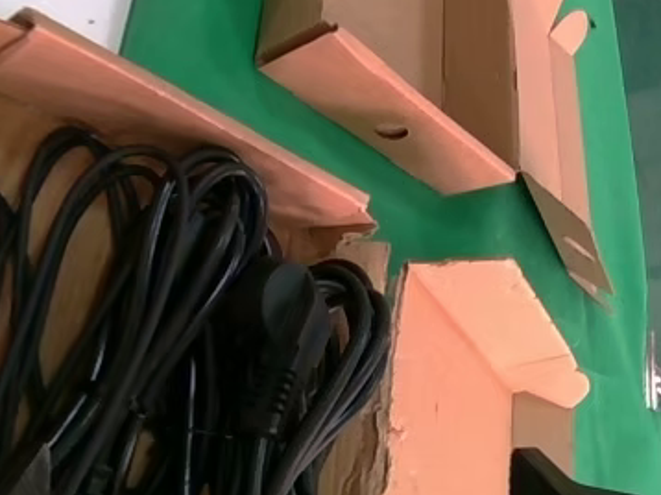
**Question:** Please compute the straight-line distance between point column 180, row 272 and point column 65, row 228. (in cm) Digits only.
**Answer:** 4.7

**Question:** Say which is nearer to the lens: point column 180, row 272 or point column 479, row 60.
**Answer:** point column 180, row 272

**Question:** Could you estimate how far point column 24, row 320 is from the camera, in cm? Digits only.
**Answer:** 23.9

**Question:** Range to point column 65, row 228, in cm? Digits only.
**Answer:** 25.9

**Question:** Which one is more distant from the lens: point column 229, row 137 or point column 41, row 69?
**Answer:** point column 229, row 137

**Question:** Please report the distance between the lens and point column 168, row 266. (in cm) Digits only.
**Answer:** 25.2

